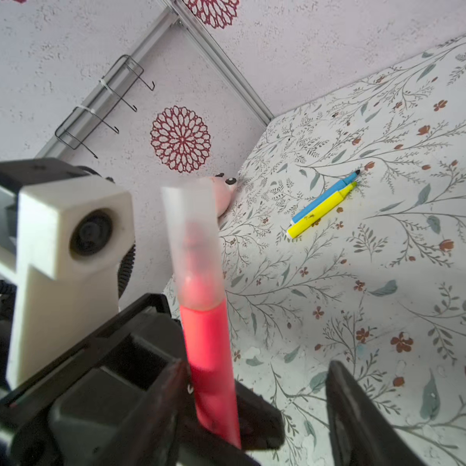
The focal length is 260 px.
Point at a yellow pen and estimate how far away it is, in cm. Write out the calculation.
Pixel: (334, 199)
Edge pixels: (288, 236), (356, 182)
Size in the image = √((356 - 288)² + (236 - 182)²) = 87 px
Physical size ≈ 11.9 cm
Depth = focal length · physical size / size in the image = 260 · 11.9 / 87 = 35.6 cm
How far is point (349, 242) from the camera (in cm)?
32.3
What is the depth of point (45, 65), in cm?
56.6
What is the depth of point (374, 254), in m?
0.289
